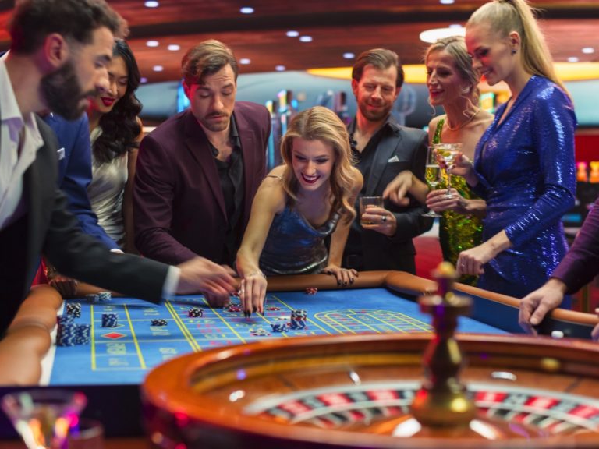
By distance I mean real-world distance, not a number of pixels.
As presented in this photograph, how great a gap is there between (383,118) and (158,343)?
209 centimetres

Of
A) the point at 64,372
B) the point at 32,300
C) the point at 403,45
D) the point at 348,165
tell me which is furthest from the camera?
the point at 403,45

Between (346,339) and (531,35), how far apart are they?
198 cm

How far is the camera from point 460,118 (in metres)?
3.42

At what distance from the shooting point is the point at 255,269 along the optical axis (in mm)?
2878

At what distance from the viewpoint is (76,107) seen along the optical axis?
203cm

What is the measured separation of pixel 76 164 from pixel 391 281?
4.23 feet

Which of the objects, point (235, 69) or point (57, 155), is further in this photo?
point (235, 69)

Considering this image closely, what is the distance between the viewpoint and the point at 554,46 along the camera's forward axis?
38.4ft

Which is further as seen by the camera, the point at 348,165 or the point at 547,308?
the point at 348,165

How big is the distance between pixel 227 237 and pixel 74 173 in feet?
2.39

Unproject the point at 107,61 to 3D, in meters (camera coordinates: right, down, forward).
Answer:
(-0.50, -0.42, 2.13)

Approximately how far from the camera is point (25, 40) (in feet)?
6.65

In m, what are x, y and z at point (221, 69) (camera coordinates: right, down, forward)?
(-0.31, -0.62, 3.27)

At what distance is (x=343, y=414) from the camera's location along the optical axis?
918 millimetres

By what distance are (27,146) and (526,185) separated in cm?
158

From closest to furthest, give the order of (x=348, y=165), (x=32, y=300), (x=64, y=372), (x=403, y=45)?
(x=64, y=372), (x=32, y=300), (x=348, y=165), (x=403, y=45)

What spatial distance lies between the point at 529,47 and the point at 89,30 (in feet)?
4.84

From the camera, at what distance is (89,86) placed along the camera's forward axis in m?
2.08

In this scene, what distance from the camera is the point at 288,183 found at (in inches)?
128

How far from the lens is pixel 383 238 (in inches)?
145

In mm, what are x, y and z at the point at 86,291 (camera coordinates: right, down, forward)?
(-742, 235, 2857)
